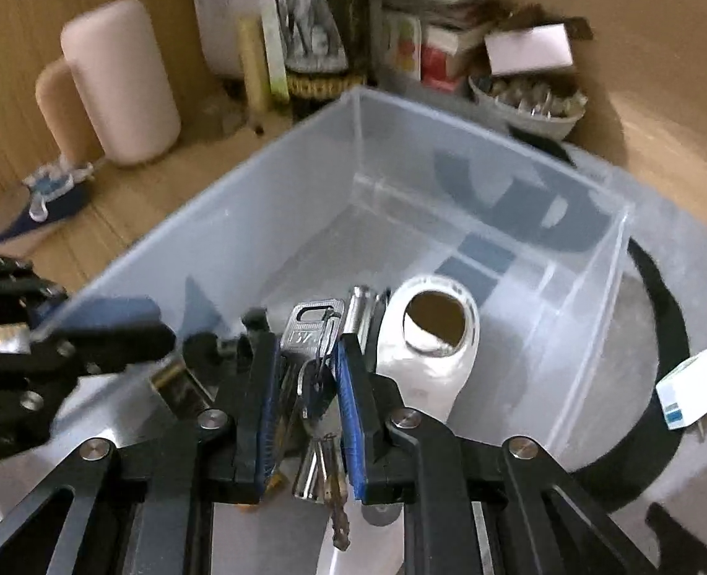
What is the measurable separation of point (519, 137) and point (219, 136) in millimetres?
269

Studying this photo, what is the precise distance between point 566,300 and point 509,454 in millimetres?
147

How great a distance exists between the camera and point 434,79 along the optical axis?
0.915 ft

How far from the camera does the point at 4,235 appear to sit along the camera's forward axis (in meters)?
0.21

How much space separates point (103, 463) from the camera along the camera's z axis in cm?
5.8

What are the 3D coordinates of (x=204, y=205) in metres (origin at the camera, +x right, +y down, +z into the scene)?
(-0.061, -0.033, 0.147)

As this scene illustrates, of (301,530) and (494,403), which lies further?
(494,403)

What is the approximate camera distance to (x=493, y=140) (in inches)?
6.48

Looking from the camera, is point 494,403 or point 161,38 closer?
point 494,403

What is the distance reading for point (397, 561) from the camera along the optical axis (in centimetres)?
11.6

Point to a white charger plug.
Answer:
[694, 388]

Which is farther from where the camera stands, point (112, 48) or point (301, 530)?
point (112, 48)

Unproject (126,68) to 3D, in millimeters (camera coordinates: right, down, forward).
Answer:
(-180, -176, 231)

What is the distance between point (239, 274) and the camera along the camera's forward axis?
0.620 ft

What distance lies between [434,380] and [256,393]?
7.6 cm

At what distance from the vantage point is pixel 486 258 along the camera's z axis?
217 millimetres

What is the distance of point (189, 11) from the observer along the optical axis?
293 mm

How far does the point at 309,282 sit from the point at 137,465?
0.506 feet
